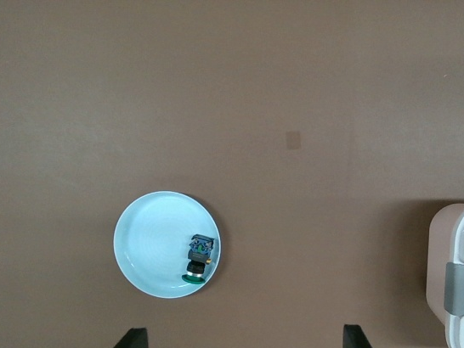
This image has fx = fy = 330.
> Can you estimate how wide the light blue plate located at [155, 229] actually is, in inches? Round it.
7
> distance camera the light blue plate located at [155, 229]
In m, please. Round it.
0.57
